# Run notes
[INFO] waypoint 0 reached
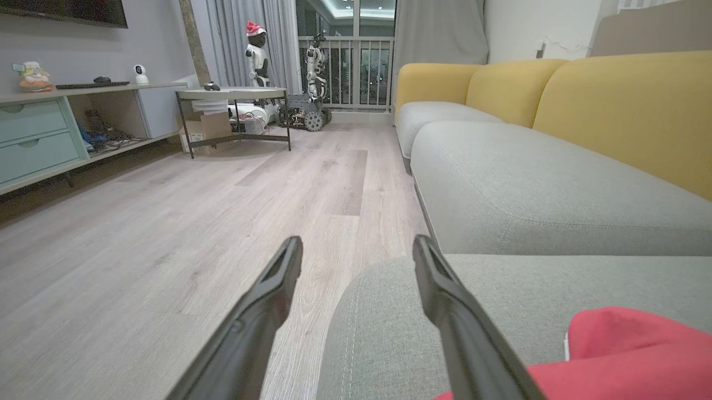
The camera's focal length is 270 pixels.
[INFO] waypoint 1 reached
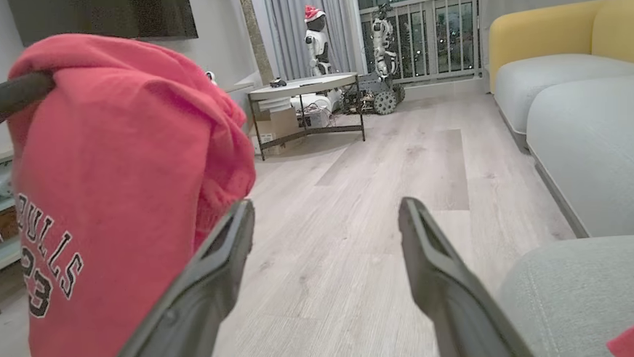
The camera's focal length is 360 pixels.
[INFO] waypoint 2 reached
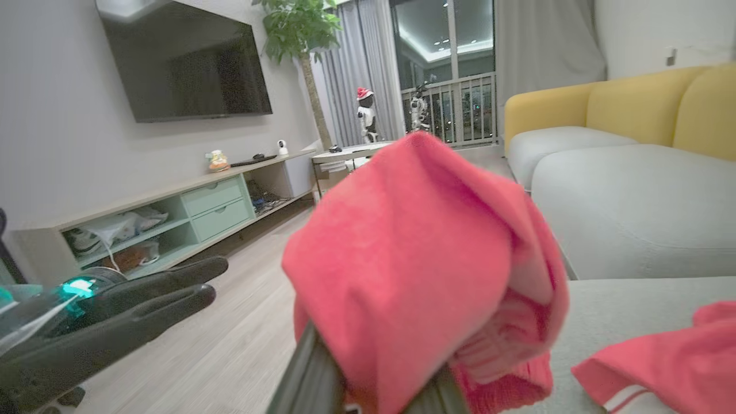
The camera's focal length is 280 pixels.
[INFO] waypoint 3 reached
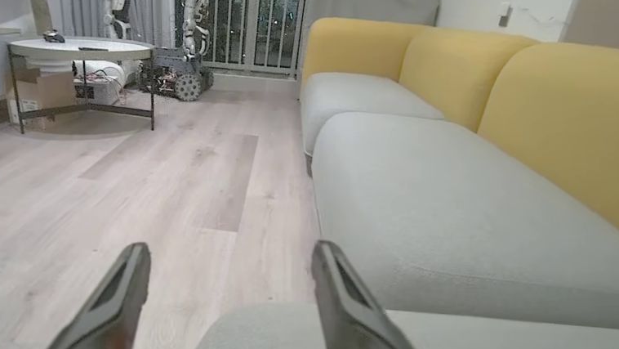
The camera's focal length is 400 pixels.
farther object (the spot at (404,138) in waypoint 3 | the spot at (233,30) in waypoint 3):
The spot at (233,30) in waypoint 3
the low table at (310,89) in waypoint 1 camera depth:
2.18 m
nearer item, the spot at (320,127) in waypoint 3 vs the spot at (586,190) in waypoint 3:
The spot at (586,190) in waypoint 3
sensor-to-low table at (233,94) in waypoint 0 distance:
1.91 m
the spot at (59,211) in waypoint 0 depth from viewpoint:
1.28 m
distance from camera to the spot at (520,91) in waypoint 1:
1.68 m
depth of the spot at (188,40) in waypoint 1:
2.55 m
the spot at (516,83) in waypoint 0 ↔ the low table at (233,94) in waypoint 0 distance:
1.79 m
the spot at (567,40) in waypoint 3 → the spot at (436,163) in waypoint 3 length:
1.02 m
